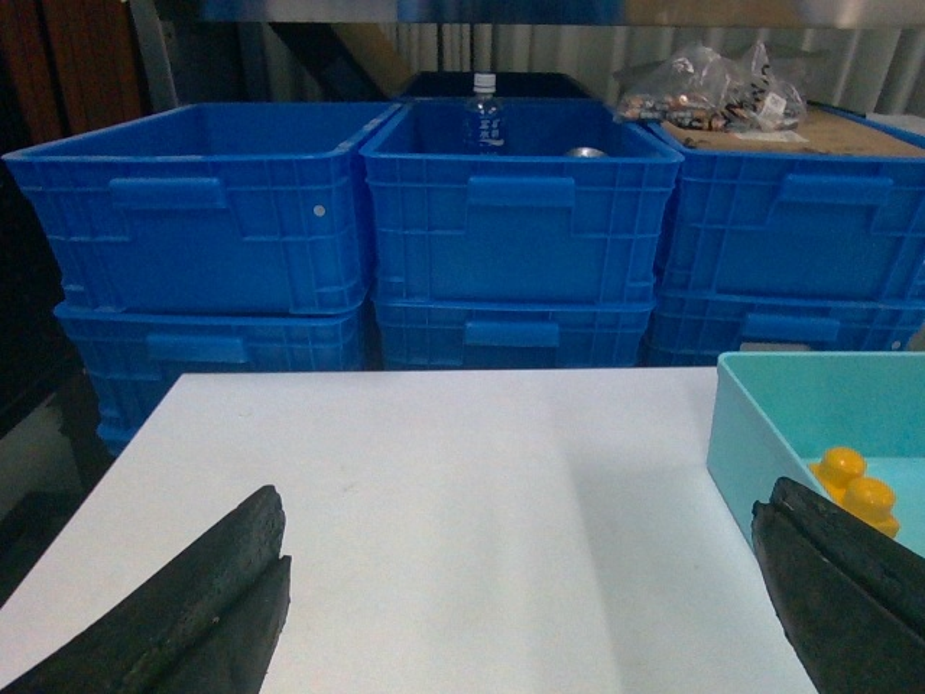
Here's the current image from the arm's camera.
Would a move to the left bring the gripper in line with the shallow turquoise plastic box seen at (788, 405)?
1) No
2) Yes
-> 1
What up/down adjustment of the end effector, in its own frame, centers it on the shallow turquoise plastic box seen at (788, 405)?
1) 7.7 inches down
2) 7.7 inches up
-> 1
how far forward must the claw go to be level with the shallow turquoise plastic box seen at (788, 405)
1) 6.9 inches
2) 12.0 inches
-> 2
